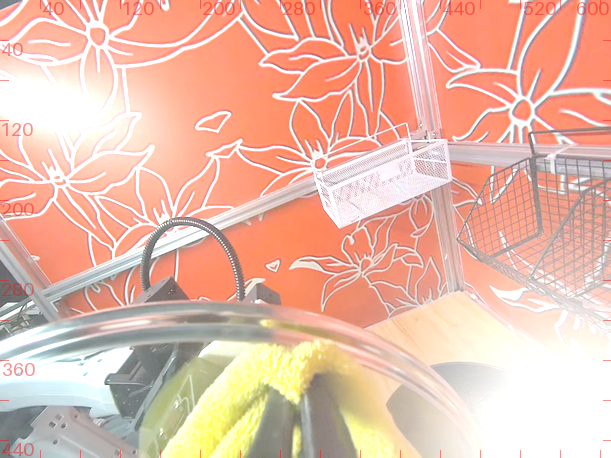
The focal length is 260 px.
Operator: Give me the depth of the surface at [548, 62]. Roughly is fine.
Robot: 366 mm
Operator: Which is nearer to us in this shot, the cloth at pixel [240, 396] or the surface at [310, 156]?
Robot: the cloth at pixel [240, 396]
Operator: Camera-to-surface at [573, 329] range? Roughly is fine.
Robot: 483 mm
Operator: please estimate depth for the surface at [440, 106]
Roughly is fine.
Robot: 603 mm
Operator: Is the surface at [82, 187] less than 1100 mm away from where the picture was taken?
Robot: yes
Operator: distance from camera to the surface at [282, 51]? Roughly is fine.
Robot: 558 mm
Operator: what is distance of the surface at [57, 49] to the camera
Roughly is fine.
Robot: 492 mm
